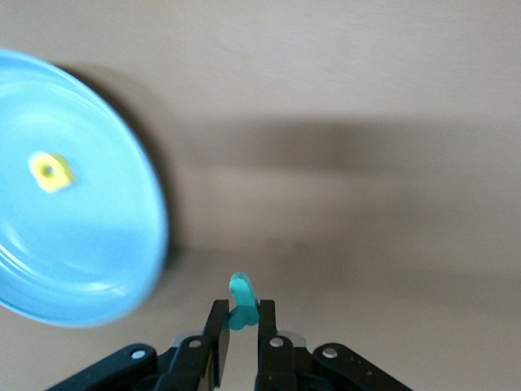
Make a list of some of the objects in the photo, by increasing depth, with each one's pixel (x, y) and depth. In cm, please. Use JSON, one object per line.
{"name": "yellow foam piece", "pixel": [53, 173], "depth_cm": 22.4}
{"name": "blue plate", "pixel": [84, 219], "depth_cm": 23.3}

